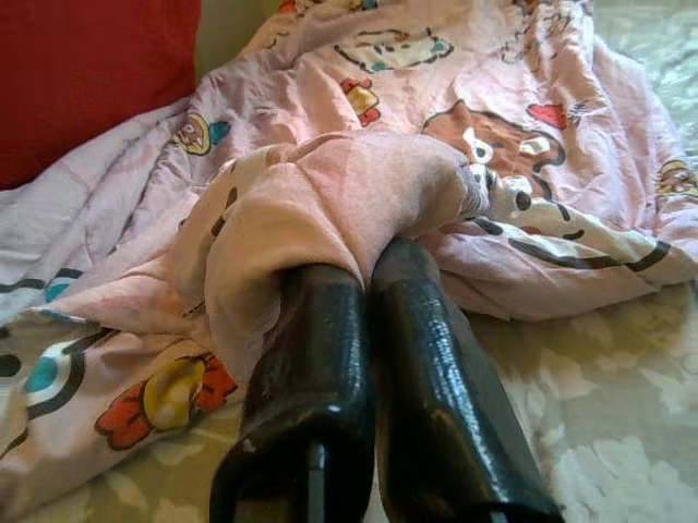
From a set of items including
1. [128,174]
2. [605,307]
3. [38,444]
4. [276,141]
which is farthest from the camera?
[276,141]

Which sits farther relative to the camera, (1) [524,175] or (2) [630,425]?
(1) [524,175]

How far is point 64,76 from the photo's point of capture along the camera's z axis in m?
0.473

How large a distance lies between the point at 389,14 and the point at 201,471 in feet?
2.911

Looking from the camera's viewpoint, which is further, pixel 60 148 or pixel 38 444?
pixel 60 148

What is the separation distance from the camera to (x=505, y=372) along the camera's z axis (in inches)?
15.01

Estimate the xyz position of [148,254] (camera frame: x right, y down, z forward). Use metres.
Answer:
(-0.189, -0.003, 0.425)

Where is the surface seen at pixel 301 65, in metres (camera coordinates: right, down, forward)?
(-0.071, -0.332, 0.750)

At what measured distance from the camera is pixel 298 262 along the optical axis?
7.2 cm

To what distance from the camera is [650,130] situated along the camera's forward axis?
58.2 cm

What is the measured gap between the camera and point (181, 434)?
0.349 metres

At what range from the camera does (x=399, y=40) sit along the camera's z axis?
0.827 m

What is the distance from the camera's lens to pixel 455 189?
115 mm

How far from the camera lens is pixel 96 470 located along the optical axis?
1.030ft

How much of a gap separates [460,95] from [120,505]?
0.662 metres

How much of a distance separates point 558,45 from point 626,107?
19.2 cm

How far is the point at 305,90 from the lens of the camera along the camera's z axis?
2.271ft

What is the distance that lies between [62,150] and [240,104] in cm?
25.5

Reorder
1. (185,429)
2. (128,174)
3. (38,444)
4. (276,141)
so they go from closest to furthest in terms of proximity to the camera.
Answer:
(38,444), (185,429), (128,174), (276,141)

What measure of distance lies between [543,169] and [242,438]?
57.7 centimetres

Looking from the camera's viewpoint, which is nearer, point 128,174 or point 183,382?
point 183,382

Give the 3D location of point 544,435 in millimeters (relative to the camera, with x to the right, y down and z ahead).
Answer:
(161, 141, 344)

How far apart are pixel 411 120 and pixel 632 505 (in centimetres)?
51.4
